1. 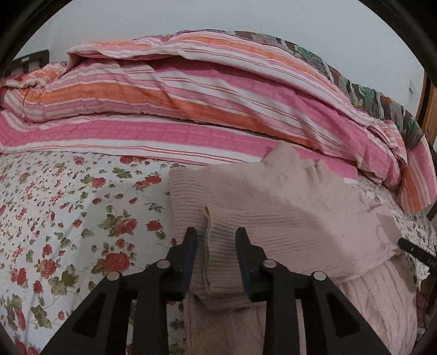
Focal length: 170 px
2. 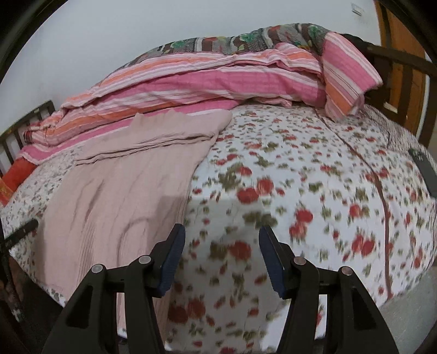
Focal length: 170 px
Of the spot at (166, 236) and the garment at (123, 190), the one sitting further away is the garment at (123, 190).
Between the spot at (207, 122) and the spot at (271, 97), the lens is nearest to the spot at (207, 122).
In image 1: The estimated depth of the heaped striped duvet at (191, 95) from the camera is 24.8 cm.
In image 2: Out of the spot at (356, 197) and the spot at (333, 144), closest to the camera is the spot at (356, 197).
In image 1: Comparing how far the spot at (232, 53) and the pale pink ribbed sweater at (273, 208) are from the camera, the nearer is the pale pink ribbed sweater at (273, 208).
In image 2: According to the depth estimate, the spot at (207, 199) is 18.1 cm from the camera.
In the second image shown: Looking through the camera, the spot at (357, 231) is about 13.5 cm away.
